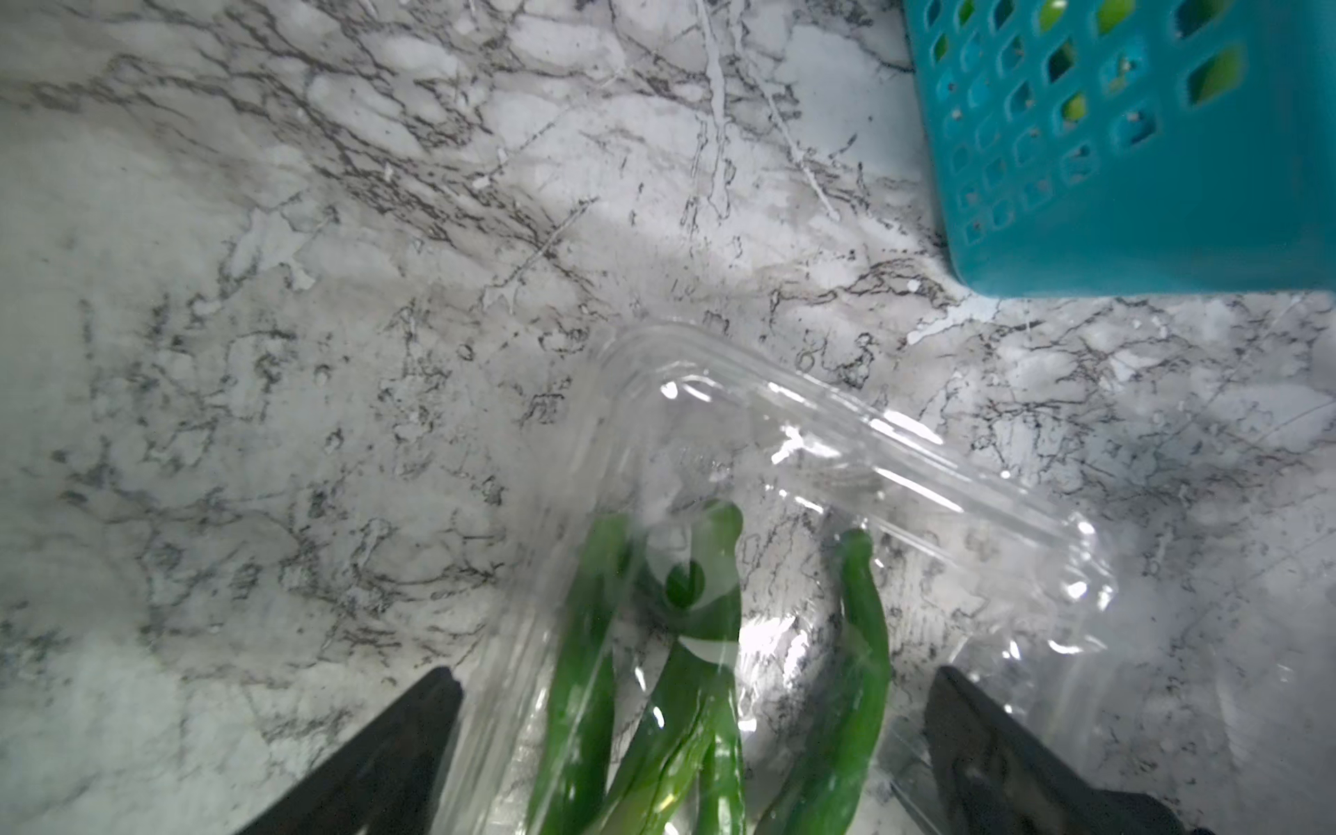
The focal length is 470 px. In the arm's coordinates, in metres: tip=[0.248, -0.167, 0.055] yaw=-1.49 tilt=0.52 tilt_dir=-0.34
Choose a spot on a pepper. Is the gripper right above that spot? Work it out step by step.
Pepper: at (591, 668)
Where the gripper would land: (644, 600)
Error right in the picture: about -0.017 m
Error up in the picture: about -0.011 m
Picture right, in the arm's axes = (cos(yaw), sin(yaw)) = (cos(-1.49), sin(-1.49)) = (0.081, -0.997)
Picture up, in the arm's axes = (-sin(yaw), cos(yaw)) = (0.997, 0.081)
Move = error right * picture right + error up * picture up = -0.017 * (0.081, -0.997) + (-0.011) * (0.997, 0.081) = (-0.012, 0.016) m
Target = tip + move = (0.248, -0.167) + (-0.012, 0.016) = (0.236, -0.151) m
Distance to move = sqrt((-0.012)^2 + 0.016^2) = 0.02000 m
Lined up (within 0.02 m)? 0.02000 >= 0.02, so no
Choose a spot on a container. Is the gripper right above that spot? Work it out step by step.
Container: at (693, 424)
Where the gripper would land: (644, 600)
Error right in the picture: about 0.015 m
Error up in the picture: about 0.050 m
Picture right, in the arm's axes = (cos(yaw), sin(yaw)) = (cos(-1.49), sin(-1.49)) = (0.081, -0.997)
Picture up, in the arm's axes = (-sin(yaw), cos(yaw)) = (0.997, 0.081)
Move = error right * picture right + error up * picture up = 0.015 * (0.081, -0.997) + 0.050 * (0.997, 0.081) = (0.051, -0.011) m
Target = tip + move = (0.248, -0.167) + (0.051, -0.011) = (0.299, -0.178) m
Distance to move = sqrt(0.051^2 + (-0.011)^2) = 0.052 m
Lined up (within 0.02 m)? 0.052 >= 0.02, so no
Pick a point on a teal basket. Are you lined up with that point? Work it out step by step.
Teal basket: at (1134, 126)
Where the gripper would land: (644, 600)
Error right in the picture: about 0.092 m
Error up in the picture: about 0.108 m
Picture right, in the arm's axes = (cos(yaw), sin(yaw)) = (cos(-1.49), sin(-1.49)) = (0.081, -0.997)
Picture up, in the arm's axes = (-sin(yaw), cos(yaw)) = (0.997, 0.081)
Move = error right * picture right + error up * picture up = 0.092 * (0.081, -0.997) + 0.108 * (0.997, 0.081) = (0.115, -0.083) m
Target = tip + move = (0.248, -0.167) + (0.115, -0.083) = (0.363, -0.250) m
Distance to move = sqrt(0.115^2 + (-0.083)^2) = 0.142 m
Lined up (within 0.02 m)? 0.142 >= 0.02, so no
